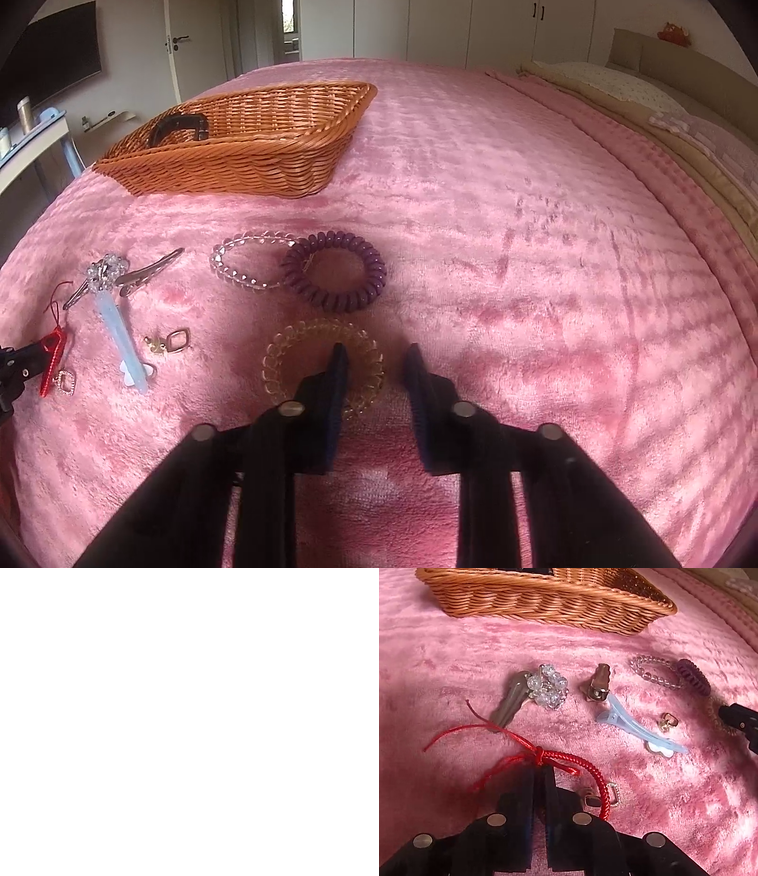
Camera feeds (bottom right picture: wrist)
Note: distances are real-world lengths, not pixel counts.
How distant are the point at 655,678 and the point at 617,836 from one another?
18.0cm

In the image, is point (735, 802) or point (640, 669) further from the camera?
point (640, 669)

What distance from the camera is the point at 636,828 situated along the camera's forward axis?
0.120 m

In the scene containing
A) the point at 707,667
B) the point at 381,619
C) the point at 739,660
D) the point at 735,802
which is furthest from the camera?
the point at 739,660

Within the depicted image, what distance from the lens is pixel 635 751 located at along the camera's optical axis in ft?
0.523

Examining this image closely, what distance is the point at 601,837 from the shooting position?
0.067 metres

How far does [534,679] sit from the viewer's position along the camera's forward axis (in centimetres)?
15.7

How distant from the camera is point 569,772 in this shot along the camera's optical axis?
0.420 ft

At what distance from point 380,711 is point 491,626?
13.7 centimetres

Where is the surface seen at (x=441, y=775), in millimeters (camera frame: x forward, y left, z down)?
(110, 67, 29)

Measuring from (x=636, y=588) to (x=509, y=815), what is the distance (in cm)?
34.0

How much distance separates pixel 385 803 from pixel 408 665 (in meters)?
0.114

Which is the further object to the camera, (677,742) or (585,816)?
(677,742)

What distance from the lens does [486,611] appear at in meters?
0.214

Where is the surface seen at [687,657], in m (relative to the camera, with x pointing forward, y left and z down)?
(0.285, -0.165, -0.085)

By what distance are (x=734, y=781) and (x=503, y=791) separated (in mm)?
186

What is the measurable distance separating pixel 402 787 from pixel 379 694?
77 millimetres

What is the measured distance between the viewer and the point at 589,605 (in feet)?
0.735

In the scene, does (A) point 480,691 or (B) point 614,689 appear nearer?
(A) point 480,691

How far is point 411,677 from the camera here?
0.145m

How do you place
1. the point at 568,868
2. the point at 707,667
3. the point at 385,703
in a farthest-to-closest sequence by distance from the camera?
the point at 707,667, the point at 385,703, the point at 568,868

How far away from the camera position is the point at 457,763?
0.117 metres

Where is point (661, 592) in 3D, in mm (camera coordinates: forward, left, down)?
(257, -126, -165)
